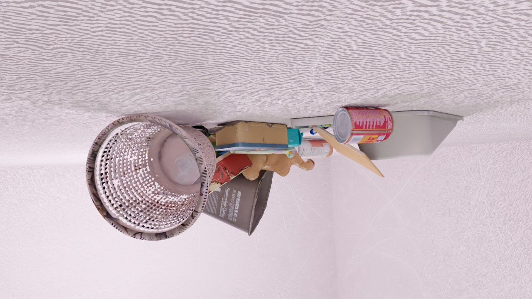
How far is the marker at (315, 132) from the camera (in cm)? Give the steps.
Edges: (309, 130), (328, 127)
True span across the view: about 4.9 cm
Span in pixels = sqrt((328 - 309)^2 + (130 - 127)^2) = 19 px
Focal length: about 380 px
Depth = focal length * true span / span in pixels = 380 * 4.9 / 19 = 98.0 cm
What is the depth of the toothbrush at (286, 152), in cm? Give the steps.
Edges: (231, 152), (296, 150)
True span across the view: about 16.6 cm
Span in pixels = sqrt((296 - 231)^2 + (152 - 150)^2) = 65 px
Depth = focal length * true span / span in pixels = 380 * 16.6 / 65 = 97.0 cm
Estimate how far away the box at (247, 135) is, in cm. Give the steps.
Edges: (215, 136), (287, 134)
True span across the view: about 16.3 cm
Span in pixels = sqrt((287 - 215)^2 + (136 - 134)^2) = 72 px
Depth = focal length * true span / span in pixels = 380 * 16.3 / 72 = 86.0 cm
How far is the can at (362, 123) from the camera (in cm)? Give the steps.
Edges: (332, 125), (393, 125)
True span across the view: about 11.1 cm
Span in pixels = 393 - 332 = 61 px
Depth = focal length * true span / span in pixels = 380 * 11.1 / 61 = 69.1 cm
